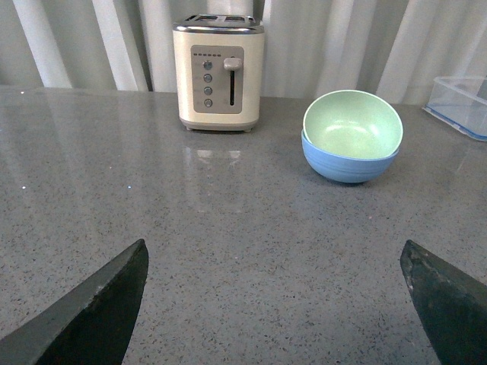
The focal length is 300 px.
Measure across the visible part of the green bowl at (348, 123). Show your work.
True span ≈ 13.1 cm
Edge pixels: (305, 115), (402, 132)
Apparent span = √((402 - 305)² + (132 - 115)²) = 98 px
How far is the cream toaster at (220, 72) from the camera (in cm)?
50.5
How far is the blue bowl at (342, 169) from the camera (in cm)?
39.0
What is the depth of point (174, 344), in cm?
22.8
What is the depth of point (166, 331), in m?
0.237
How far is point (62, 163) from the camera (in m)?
0.458
